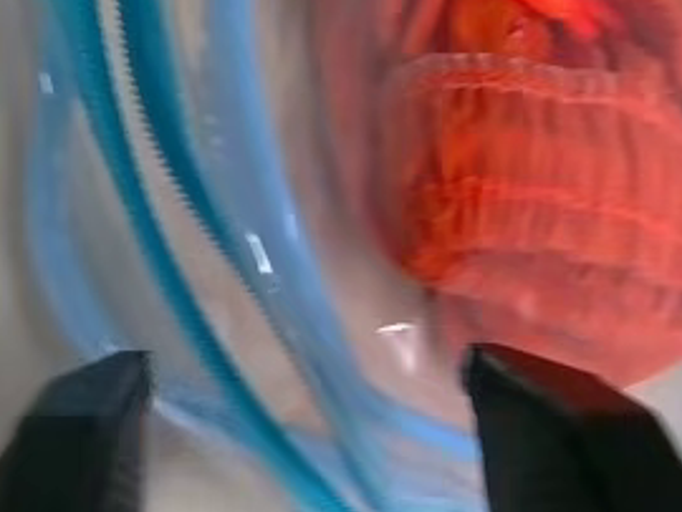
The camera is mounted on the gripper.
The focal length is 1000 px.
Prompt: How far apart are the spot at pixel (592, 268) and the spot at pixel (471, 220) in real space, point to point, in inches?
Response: 0.9

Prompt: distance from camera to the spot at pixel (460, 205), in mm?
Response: 133

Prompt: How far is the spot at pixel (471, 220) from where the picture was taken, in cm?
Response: 13.3

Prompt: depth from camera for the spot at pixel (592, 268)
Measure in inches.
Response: 5.7

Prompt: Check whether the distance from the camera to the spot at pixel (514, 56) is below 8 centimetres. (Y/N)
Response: N

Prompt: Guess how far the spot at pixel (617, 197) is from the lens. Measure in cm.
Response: 14.4

